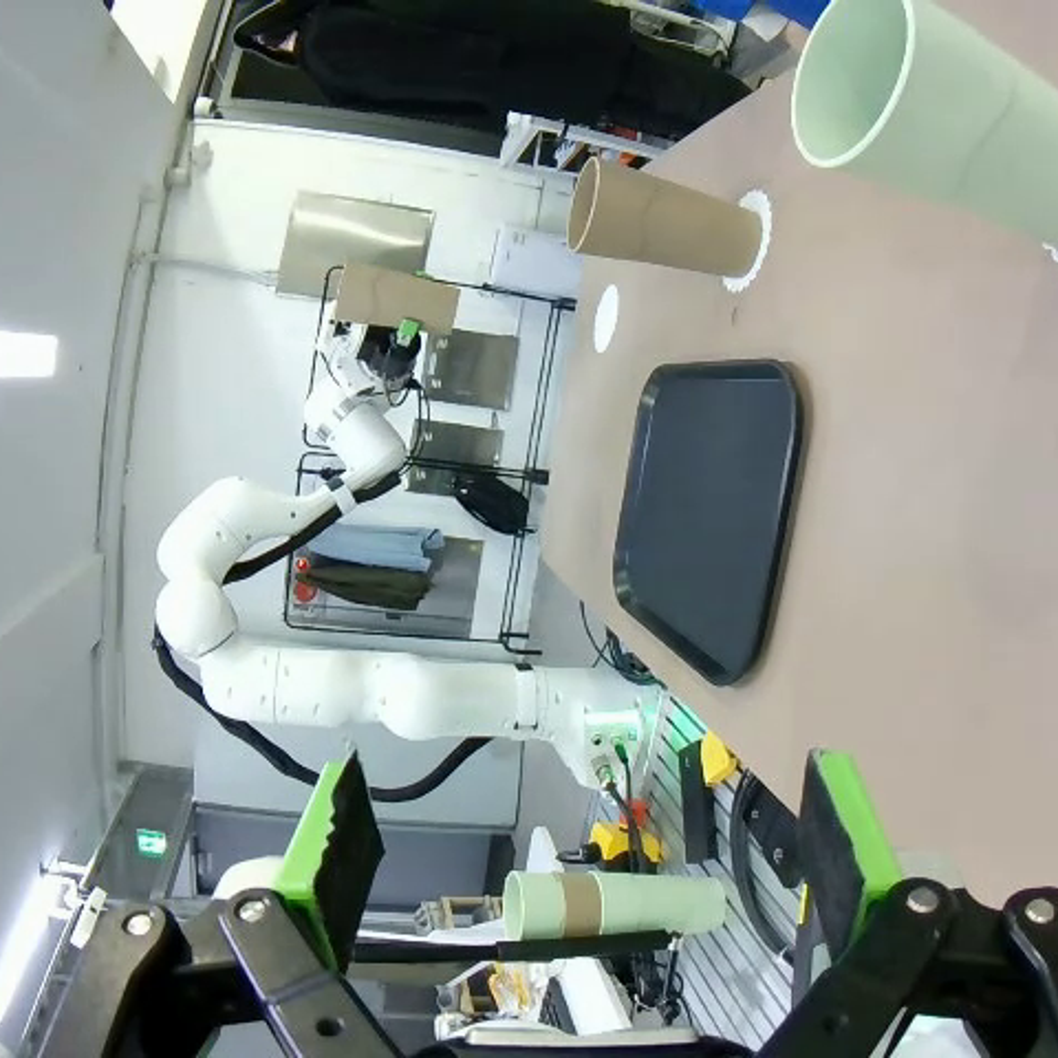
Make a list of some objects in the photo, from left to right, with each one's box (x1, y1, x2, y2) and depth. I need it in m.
green exit sign: [137, 829, 168, 857]; 4.214 m
blue cloth: [309, 525, 445, 573]; 4.096 m
black bag: [452, 472, 529, 536]; 4.052 m
light green cup: [503, 871, 564, 941]; 0.803 m
brown paper cup: [558, 873, 602, 937]; 0.817 m
brown paper cup: [569, 159, 763, 278]; 0.611 m
white paper doily: [593, 284, 619, 353]; 1.076 m
light green cup: [595, 873, 727, 935]; 0.848 m
black plastic tray: [613, 361, 805, 685]; 0.707 m

